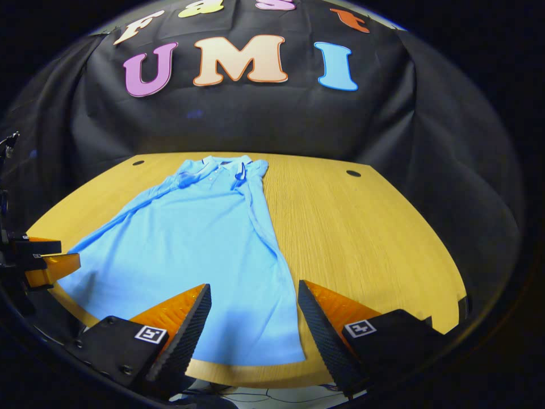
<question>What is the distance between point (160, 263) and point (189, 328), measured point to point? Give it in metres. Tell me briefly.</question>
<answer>Roughly 0.201 m in a straight line.</answer>
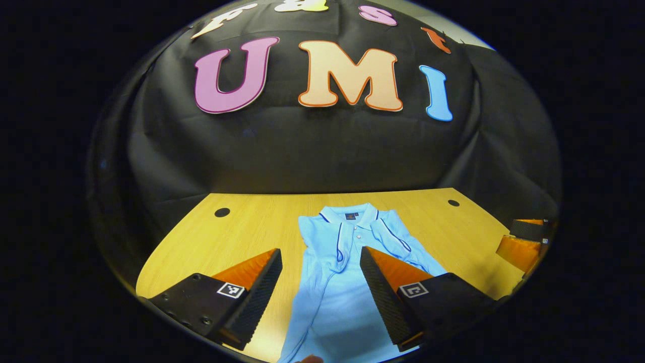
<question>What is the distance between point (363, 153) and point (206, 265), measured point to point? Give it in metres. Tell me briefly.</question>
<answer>Roughly 0.547 m in a straight line.</answer>
